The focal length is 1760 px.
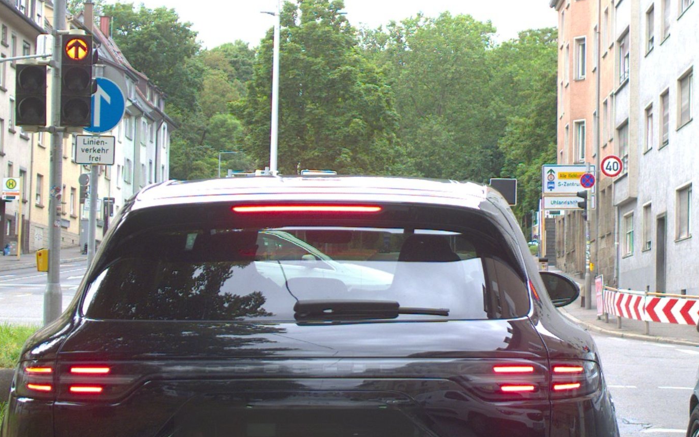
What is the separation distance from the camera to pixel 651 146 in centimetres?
4996

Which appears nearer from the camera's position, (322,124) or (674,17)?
(674,17)

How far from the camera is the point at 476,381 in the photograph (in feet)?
16.2

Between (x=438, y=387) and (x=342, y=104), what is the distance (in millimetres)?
57022

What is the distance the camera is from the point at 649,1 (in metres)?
50.2

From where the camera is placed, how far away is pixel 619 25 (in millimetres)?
59511

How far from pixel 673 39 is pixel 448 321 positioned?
4230 centimetres

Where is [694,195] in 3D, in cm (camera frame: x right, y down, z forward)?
(841, -54, 4263)

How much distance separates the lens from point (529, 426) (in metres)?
4.89

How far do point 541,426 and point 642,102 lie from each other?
156ft

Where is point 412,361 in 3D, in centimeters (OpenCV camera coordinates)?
(18, 39, 485)

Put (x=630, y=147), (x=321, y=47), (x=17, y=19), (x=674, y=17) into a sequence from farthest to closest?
(x=17, y=19), (x=321, y=47), (x=630, y=147), (x=674, y=17)

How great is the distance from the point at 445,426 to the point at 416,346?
0.25 metres

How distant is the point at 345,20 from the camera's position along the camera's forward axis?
63.0m

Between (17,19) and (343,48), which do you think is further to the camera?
(17,19)

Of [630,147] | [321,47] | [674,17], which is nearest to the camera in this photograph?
[674,17]

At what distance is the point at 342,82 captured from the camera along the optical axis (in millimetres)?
61309

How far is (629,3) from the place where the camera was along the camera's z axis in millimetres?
57403

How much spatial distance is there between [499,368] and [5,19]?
74.2m

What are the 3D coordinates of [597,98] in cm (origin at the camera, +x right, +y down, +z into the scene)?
(910, -437, 6430)

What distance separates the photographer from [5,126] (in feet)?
254

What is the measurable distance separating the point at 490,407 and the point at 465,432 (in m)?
0.11

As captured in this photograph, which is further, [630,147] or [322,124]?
[322,124]
